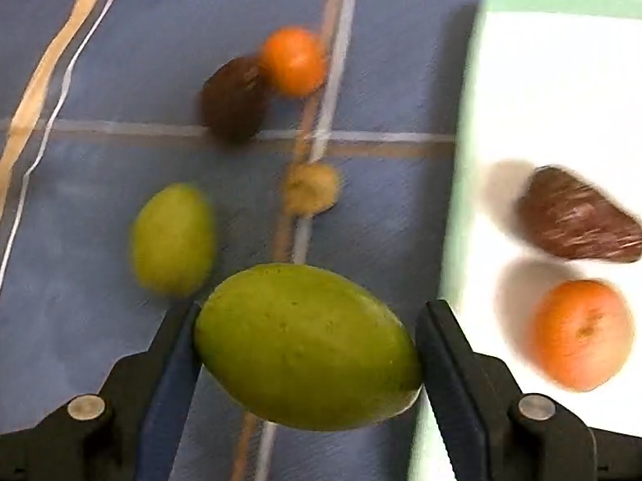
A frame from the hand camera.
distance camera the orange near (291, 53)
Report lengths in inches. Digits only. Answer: 9.2
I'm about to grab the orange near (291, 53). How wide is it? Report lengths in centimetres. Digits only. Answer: 2.8
